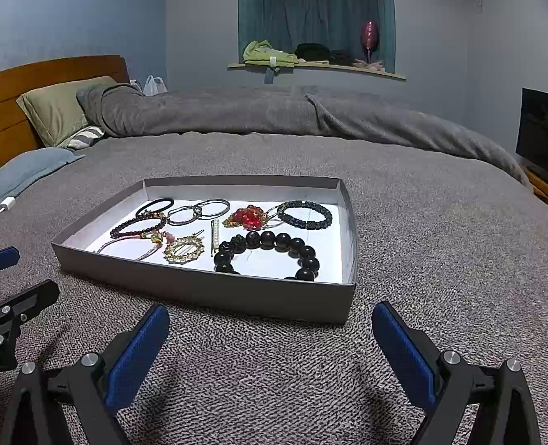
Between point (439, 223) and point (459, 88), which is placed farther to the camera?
point (459, 88)

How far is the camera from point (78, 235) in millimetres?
233

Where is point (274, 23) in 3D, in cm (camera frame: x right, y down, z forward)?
(1.8, -218.9, 213.6)

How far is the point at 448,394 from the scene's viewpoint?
0.045m

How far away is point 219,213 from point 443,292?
25.3 centimetres

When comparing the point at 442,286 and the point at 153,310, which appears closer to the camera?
the point at 153,310

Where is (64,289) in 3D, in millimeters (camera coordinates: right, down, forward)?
(-202, 61, 176)

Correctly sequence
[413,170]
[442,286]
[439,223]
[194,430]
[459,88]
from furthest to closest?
[459,88] > [413,170] > [439,223] > [442,286] > [194,430]

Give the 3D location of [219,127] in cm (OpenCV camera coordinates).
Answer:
(-17.7, -31.5, 78.1)

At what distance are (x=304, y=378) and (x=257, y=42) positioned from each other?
265.6 centimetres

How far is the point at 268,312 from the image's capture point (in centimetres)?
15.9

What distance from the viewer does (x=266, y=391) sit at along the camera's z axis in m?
0.113

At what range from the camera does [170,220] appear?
0.978ft

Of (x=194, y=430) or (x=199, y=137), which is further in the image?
(x=199, y=137)

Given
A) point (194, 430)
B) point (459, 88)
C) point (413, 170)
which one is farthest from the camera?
point (459, 88)

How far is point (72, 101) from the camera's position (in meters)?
0.837

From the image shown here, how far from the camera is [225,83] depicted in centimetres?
209.9

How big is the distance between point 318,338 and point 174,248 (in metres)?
0.167

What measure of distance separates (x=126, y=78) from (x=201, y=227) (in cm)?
185.9

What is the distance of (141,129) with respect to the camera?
864 mm

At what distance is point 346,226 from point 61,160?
3.007 ft

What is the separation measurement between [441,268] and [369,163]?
33.6 centimetres

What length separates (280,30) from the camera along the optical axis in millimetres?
2208
